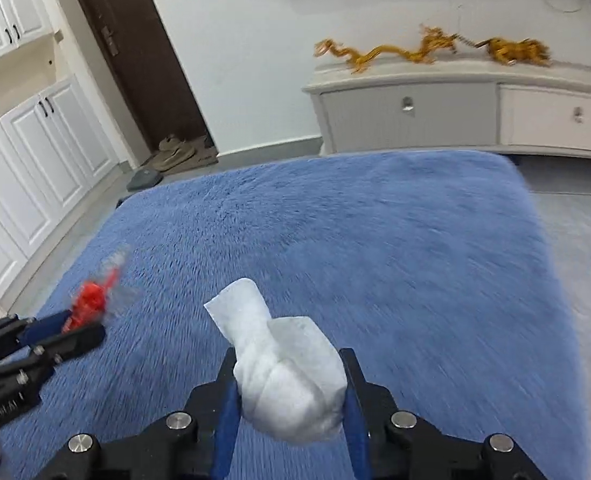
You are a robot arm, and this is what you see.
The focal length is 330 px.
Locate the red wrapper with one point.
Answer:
(94, 298)
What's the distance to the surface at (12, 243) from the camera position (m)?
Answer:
approximately 1.42 m
